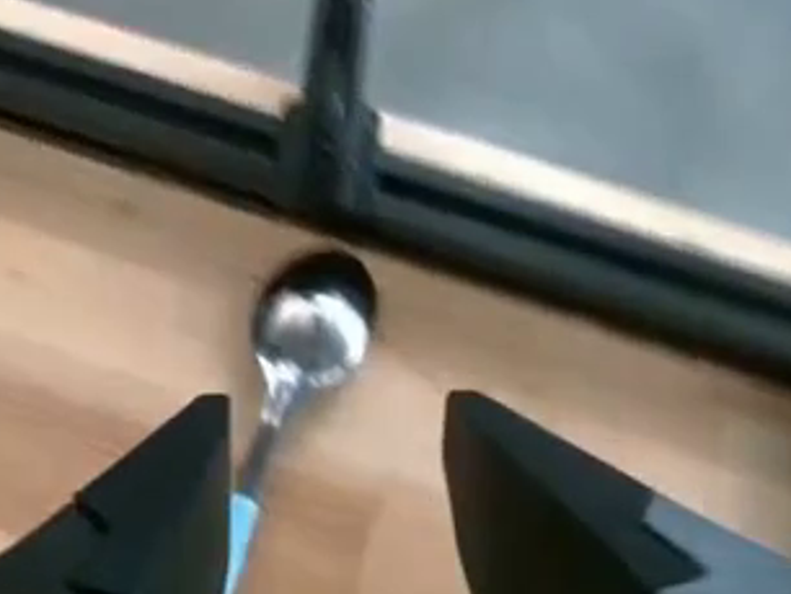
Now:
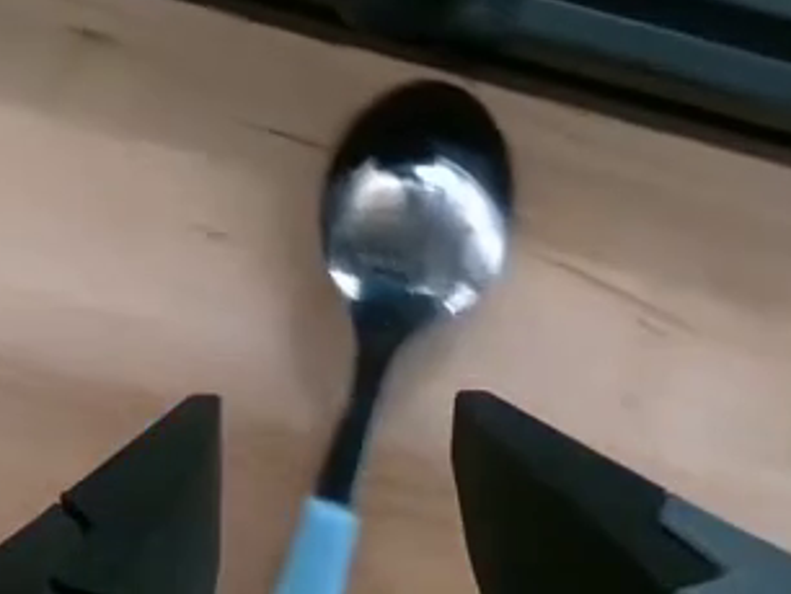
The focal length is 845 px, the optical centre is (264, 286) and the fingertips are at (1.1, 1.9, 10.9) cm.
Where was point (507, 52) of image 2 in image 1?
[378, 232]
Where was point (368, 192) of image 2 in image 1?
[285, 310]
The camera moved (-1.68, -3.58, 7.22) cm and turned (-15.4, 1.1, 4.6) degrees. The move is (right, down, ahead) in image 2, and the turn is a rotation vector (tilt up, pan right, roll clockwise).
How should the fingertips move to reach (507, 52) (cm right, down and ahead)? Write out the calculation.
Match in image 1: (378, 232)
Lens distortion: small
Without the rotation = (378, 232) rotated by (15.4, -1.1, -4.6) degrees = (353, -14)
Disparity in x = 353 − 507 = -154 px
Pixels from centre = 353 − 264 = 89 px
Depth = (focal length × move right − pixels from centre × move ahead) / disparity = (845 × (-1.68) − 89 × 7.22) / (-154) = (-1419.6 − 642.58) / (-154) = -2062.18 / (-154) = 13.4 cm
Right of the camera = (x − centre x) × depth / focal length = (507 − 264) × 13.4 / 845 = 3.9 cm
Down from the camera = (y − centre y) × depth / focal length = (52 − 286) × 13.4 / 845 = -3.7 cm
Offset = (right, down, depth) − fingertips = (3.9, -3.7, 13.4) − (1.1, 1.9, 10.9) = (2.8, -5.6, 2.5) cm
Between the fingers? no
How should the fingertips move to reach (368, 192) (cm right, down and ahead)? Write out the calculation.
Match in image 1: (285, 310)
Lens distortion: small
Without the rotation = (285, 310) rotated by (15.4, -1.1, -4.6) degrees = (262, 78)
Disparity in y = 78 − 192 = -114 px
Pixels from centre = 78 − 286 = -208 px
Depth = (focal length × move down − pixels from centre × move ahead) / disparity = (845 × (-3.58) − (-208) × 7.22) / (-114) = (-3025.1 − (-1501.76)) / (-114) = -1523.34 / (-114) = 13.4 cm
Right of the camera = (x − centre x) × depth / focal length = (368 − 264) × 13.4 / 845 = 1.6 cm
Down from the camera = (y − centre y) × depth / focal length = (192 − 286) × 13.4 / 845 = -1.5 cm
Offset = (right, down, depth) − fingertips = (1.6, -1.5, 13.4) − (1.1, 1.9, 10.9) = (0.5, -3.4, 2.5) cm
Between the fingers? no
